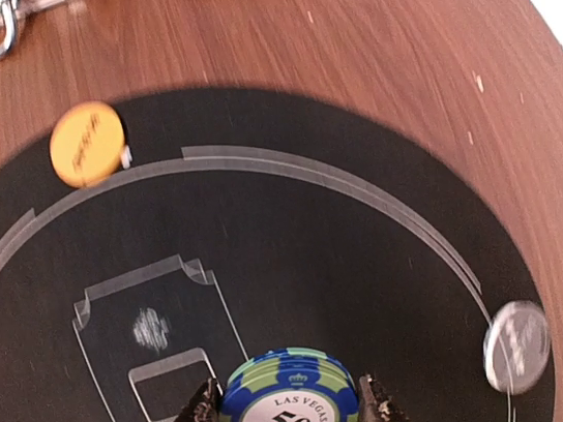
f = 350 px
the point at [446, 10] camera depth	25.1 cm
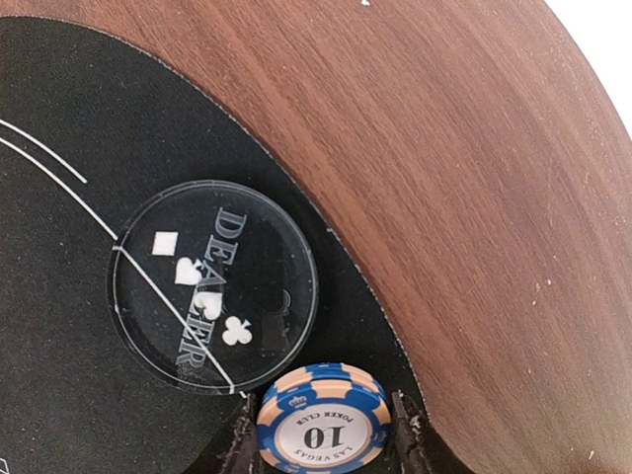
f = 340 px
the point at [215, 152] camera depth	9.7 cm
